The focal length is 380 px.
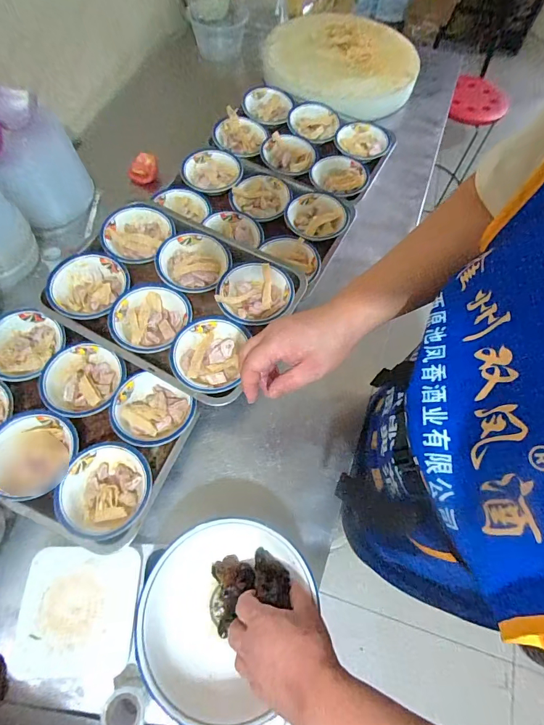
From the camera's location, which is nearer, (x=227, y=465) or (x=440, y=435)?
(x=440, y=435)

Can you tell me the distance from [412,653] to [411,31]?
2.741 metres

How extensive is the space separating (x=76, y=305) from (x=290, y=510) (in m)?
0.473

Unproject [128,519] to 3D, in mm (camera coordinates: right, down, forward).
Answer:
(-195, 213, 516)

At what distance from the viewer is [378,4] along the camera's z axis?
6.539 ft

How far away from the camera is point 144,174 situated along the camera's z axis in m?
0.813

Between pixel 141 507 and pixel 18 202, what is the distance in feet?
1.963

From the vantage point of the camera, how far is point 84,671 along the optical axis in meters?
0.452

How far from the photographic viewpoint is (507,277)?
26.0cm

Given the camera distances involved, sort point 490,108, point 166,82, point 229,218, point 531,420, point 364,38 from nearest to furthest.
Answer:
point 531,420, point 229,218, point 364,38, point 166,82, point 490,108

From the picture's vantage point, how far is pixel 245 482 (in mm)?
583

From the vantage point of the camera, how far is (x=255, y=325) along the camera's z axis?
60.8cm

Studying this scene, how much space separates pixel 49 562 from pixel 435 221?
2.031ft

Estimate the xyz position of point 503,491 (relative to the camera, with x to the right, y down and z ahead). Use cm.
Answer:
(13.3, 7.4, 21.8)

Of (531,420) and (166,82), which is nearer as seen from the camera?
(531,420)

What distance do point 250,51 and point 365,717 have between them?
55.10 inches

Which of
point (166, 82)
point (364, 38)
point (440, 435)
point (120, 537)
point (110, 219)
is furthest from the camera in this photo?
point (166, 82)

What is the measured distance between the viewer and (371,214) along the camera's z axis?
2.597 feet

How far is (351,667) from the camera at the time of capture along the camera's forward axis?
3.449ft

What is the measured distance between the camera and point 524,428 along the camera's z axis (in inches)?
8.59

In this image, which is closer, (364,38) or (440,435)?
(440,435)

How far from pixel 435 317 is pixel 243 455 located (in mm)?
383

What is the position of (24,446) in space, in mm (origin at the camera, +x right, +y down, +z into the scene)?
(-358, 121, 551)
